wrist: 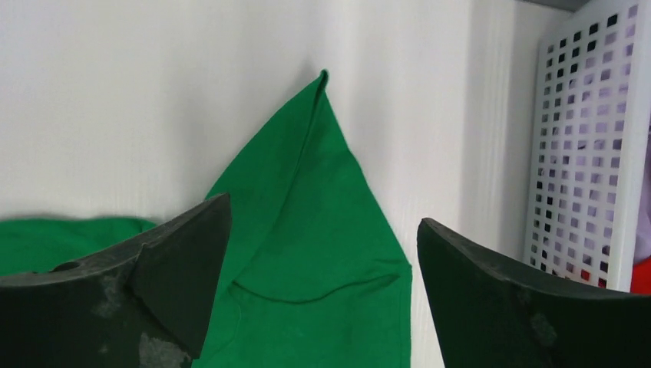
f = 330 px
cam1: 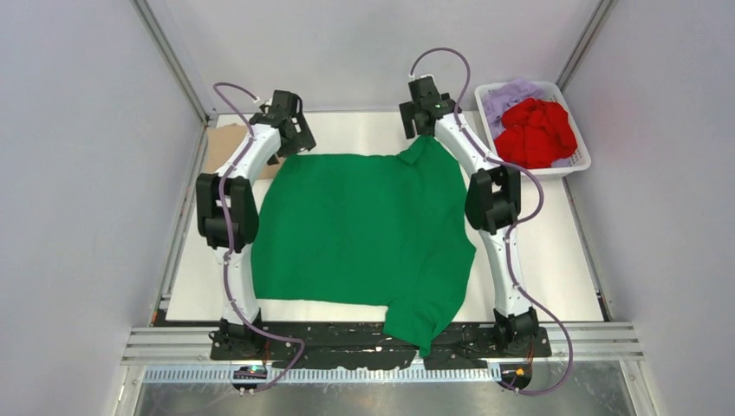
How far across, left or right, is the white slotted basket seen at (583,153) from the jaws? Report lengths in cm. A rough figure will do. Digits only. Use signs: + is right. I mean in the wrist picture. 17
